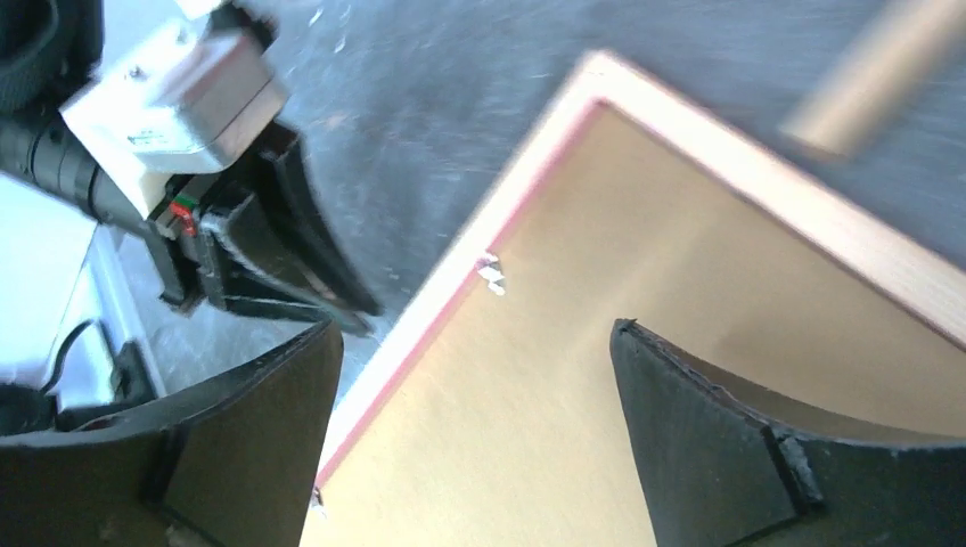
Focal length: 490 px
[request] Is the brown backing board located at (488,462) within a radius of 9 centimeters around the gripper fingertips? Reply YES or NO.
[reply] NO.
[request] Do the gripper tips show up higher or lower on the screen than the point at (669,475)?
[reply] Higher.
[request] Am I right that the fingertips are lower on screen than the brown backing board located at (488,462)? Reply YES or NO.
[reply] NO.
